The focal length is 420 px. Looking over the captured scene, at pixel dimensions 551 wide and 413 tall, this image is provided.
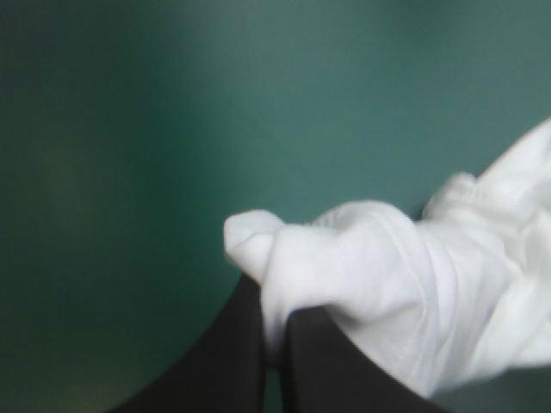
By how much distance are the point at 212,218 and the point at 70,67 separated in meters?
0.237

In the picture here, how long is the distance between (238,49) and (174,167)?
0.498 ft

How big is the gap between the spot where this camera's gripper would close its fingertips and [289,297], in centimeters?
2.6

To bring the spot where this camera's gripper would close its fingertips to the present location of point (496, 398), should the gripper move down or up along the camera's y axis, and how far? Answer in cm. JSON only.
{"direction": "down", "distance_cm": 13.7}

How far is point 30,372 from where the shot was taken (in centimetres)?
36.5

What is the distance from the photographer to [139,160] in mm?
433

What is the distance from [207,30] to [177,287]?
0.283 meters

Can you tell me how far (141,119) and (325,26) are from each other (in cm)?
22.6

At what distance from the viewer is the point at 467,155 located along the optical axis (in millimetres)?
425

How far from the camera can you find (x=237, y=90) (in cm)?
45.5

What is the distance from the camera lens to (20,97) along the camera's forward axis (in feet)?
1.507

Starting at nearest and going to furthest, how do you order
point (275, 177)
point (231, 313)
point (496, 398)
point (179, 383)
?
point (179, 383), point (231, 313), point (496, 398), point (275, 177)

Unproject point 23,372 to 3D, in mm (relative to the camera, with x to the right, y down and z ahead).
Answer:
(-211, 159, 365)

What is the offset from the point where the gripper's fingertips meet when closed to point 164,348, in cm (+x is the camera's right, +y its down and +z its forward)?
(-9.4, 10.9, 25.1)

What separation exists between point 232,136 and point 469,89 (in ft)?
0.827

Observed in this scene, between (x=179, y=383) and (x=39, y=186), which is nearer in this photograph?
(x=179, y=383)

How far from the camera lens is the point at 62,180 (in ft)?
1.404

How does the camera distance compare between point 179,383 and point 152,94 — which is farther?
point 152,94

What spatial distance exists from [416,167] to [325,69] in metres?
0.143

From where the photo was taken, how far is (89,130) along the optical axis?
0.445 m

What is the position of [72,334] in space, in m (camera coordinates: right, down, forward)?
(-0.175, 0.131, 0.379)

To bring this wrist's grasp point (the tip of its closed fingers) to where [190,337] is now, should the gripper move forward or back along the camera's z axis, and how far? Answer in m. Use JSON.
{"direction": "forward", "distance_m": 0.253}

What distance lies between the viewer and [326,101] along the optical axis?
44.9 cm

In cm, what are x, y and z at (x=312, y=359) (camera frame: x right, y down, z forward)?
(0.7, 3.0, 7.3)

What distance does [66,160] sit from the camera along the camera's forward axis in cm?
43.5

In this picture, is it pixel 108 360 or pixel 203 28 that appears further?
pixel 203 28

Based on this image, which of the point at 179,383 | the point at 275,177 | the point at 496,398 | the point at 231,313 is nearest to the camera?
the point at 179,383
